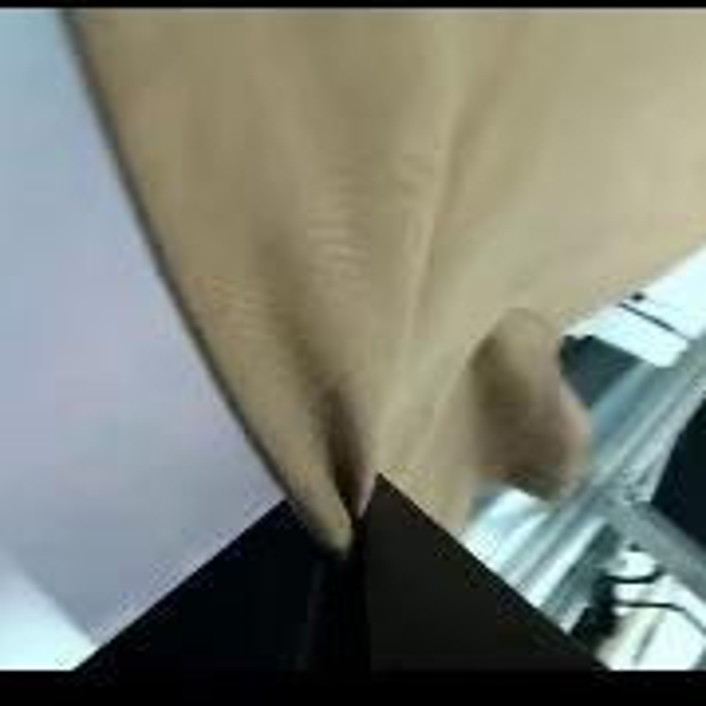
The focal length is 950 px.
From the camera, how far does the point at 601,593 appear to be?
74.3cm

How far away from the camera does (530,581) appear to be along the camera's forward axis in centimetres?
55.9

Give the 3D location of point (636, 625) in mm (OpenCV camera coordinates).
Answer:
(228, 219, 762)

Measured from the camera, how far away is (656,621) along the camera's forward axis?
762 mm

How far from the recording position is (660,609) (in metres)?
0.76

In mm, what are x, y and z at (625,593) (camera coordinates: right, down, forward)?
(218, 193, 760)

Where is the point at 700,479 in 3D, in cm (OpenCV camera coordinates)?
(26.7, 9.7, 73.2)

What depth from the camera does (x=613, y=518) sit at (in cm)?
60.4

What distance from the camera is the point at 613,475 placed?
0.62 meters

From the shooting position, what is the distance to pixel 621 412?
0.63 meters

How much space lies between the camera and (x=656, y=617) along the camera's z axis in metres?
0.76

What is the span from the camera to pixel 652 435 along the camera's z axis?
0.68 metres
